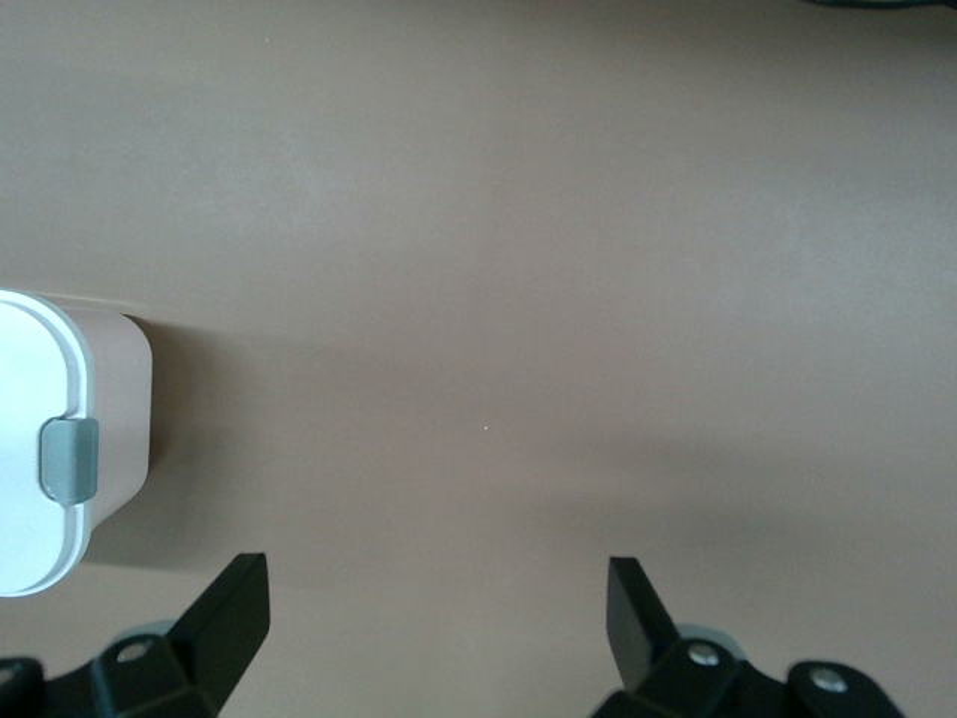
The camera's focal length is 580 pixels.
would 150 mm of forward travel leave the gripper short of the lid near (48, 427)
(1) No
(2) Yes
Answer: (2) Yes
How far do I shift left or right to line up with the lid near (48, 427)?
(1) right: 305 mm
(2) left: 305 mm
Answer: (2) left: 305 mm
